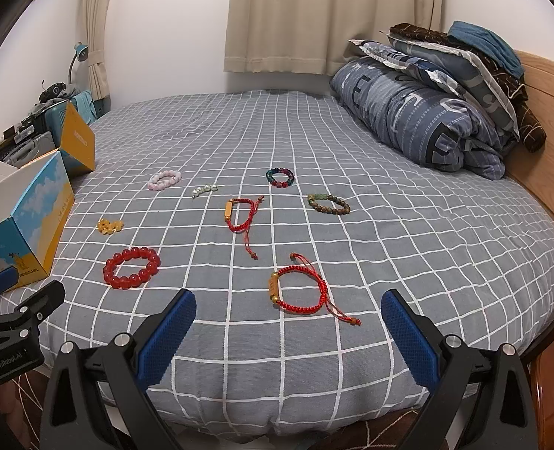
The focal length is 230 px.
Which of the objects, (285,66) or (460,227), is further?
(285,66)

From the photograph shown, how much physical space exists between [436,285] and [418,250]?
6.5 centimetres

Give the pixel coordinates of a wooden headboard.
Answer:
[546,134]

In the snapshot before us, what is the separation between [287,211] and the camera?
1.116 ft

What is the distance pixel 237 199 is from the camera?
1.155 ft

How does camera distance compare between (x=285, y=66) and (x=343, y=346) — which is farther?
(x=285, y=66)

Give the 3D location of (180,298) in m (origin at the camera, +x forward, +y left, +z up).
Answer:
(0.098, 0.046, -0.034)

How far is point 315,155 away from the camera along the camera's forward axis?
1.770ft

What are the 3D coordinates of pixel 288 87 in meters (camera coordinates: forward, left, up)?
(1.142, -0.056, 0.783)

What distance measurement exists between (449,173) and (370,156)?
0.236m

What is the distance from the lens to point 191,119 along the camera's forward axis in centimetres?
89.1

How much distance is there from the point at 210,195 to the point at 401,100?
0.604 metres

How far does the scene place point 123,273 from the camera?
23.1 centimetres

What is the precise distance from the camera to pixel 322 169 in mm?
461

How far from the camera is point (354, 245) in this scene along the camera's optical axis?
0.284 m

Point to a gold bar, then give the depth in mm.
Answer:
[298,294], 220 mm

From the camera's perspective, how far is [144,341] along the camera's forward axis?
65 mm

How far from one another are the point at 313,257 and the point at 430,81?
2.044 ft

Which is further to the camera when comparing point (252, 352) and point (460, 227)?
point (460, 227)
